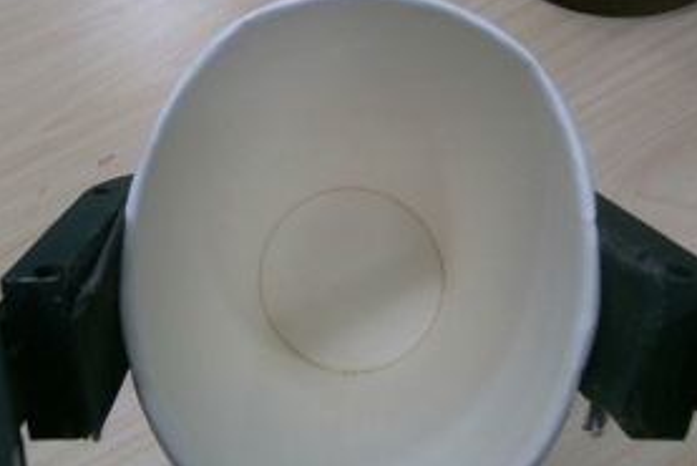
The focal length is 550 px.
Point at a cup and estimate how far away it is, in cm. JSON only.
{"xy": [361, 245], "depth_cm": 12.1}
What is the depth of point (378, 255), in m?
0.120
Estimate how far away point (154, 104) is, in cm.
26.1
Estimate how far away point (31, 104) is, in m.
0.275
